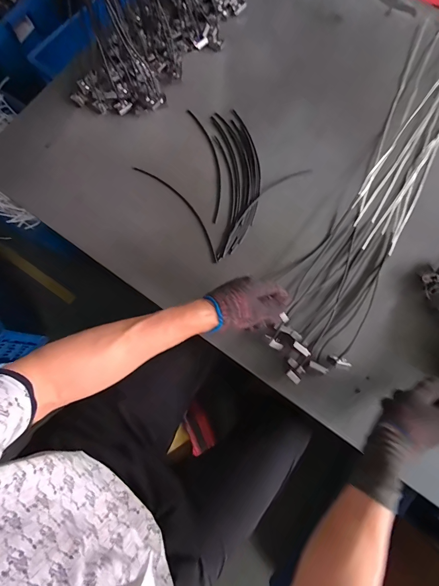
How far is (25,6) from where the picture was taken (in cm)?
140.7

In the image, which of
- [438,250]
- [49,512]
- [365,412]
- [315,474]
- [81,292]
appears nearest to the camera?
[49,512]

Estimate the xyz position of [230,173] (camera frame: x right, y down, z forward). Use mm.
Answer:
(25, -258, 688)

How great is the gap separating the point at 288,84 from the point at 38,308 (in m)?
1.155

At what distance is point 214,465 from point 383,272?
20.27 inches

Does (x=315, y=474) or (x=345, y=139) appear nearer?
(x=345, y=139)

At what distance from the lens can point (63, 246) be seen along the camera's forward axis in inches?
47.56

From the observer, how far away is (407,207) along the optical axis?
67.3 centimetres

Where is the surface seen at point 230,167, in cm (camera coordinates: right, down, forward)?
(2.4, -27.4, 69.4)

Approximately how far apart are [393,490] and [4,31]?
209.7cm

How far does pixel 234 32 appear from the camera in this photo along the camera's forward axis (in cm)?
77.1

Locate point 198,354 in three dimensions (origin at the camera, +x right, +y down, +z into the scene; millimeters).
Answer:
(-44, 127, 653)

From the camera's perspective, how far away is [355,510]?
398 mm

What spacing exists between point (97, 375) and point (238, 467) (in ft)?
1.219

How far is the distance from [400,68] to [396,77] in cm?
3.3

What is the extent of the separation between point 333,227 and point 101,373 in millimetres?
516

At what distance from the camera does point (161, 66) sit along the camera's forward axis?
2.411 feet

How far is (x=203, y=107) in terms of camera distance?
71.9 cm

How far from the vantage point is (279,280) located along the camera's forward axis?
0.622 meters

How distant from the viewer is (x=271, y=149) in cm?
70.5

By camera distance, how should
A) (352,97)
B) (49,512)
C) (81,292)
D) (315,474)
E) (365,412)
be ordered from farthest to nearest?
(81,292) > (315,474) > (352,97) > (365,412) > (49,512)

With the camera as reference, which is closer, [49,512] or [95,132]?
[49,512]
